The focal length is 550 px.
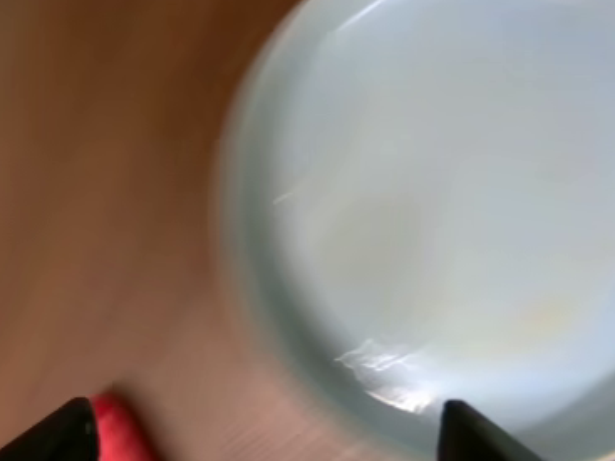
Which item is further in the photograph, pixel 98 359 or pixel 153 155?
pixel 98 359

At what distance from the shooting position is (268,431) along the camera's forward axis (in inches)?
11.05

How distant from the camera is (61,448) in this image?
0.07 m

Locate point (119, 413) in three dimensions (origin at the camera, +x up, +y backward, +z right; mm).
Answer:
(-123, -358, -127)

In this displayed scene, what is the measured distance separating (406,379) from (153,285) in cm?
17.5

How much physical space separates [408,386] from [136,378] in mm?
202

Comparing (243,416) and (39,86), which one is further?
(39,86)

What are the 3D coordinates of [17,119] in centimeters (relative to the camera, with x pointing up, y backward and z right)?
(9.1, -42.9, -23.9)

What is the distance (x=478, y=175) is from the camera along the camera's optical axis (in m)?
0.20

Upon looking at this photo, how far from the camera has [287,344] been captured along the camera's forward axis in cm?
24.0

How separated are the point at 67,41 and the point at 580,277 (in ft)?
1.16

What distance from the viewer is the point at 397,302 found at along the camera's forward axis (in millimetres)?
223

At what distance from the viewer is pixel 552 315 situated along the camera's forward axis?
0.19 m

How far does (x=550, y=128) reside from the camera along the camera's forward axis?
184 mm

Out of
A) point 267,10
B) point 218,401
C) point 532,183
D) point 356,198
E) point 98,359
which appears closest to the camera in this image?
point 532,183

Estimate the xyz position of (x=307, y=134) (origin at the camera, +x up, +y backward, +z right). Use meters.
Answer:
(0.041, -0.237, 0.000)

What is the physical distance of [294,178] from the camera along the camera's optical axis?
9.56 inches

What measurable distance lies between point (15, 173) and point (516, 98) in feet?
1.32

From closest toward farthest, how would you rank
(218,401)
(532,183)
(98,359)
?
(532,183) < (218,401) < (98,359)

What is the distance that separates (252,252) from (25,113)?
0.28 meters

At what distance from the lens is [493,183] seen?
197 mm

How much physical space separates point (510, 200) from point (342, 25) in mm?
92

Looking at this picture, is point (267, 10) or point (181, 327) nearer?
point (267, 10)
